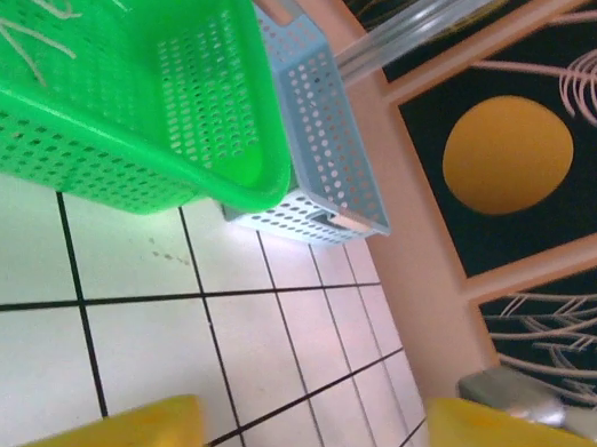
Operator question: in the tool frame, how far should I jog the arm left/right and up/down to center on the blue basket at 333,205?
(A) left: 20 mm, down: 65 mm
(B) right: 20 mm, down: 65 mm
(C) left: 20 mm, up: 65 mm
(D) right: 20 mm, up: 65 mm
(B) right: 20 mm, down: 65 mm
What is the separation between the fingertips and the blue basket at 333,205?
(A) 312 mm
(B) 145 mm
(A) 312 mm
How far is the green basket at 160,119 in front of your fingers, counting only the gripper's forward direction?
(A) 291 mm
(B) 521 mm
(A) 291 mm
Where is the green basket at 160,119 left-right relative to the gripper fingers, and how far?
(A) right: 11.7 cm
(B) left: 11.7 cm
(B) left: 11.7 cm
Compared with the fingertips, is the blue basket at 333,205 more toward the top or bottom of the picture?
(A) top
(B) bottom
(A) top
